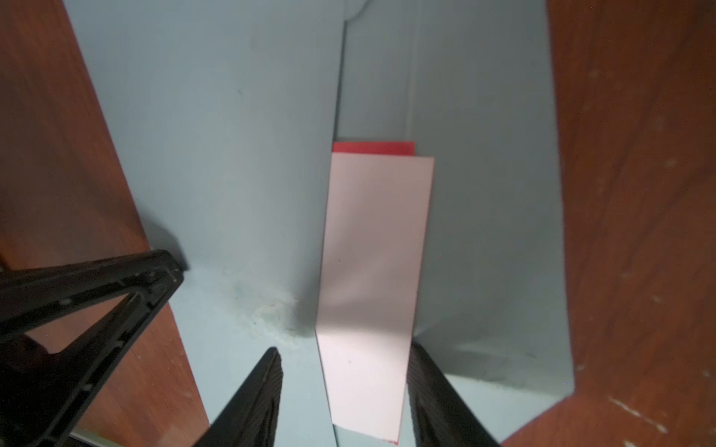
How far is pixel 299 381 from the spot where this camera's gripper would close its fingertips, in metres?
0.042

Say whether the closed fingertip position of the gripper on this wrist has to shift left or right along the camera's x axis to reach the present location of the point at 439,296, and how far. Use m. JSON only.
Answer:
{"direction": "right", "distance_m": 0.033}

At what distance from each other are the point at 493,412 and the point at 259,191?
0.116 meters

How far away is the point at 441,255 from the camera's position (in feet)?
0.251

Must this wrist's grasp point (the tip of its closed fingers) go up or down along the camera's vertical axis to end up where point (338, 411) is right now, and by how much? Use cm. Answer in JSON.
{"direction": "down", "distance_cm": 3.9}

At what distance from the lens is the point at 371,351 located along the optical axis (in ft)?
0.329

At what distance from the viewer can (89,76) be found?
90mm

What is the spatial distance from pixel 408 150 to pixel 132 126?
0.326 feet

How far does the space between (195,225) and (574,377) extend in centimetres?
14.2

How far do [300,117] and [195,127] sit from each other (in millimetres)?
39

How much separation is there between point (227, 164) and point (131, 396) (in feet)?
0.746

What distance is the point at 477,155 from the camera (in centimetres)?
6.4

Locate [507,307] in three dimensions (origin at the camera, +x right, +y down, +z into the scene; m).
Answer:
(0.050, 0.026, 0.077)

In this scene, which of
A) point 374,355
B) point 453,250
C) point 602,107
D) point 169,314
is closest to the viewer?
point 602,107

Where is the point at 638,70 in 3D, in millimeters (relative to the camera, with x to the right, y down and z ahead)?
(59, -27, 50)

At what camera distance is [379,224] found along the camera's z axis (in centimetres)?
7.8

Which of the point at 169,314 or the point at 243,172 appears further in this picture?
the point at 169,314

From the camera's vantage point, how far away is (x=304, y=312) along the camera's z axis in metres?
0.103

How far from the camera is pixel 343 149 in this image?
0.073 metres

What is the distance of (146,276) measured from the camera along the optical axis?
0.336ft

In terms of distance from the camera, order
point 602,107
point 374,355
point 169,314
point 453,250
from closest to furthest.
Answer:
point 602,107 < point 453,250 < point 374,355 < point 169,314

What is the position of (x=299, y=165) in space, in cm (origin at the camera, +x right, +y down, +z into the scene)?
(-1.4, -1.5, 7.9)

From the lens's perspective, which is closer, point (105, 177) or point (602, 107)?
point (602, 107)

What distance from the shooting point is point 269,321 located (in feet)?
0.367

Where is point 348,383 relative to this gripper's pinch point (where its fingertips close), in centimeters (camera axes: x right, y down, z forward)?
(0.3, 1.9, 1.8)

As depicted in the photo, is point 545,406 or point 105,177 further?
point 105,177

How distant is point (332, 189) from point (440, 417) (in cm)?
6.5
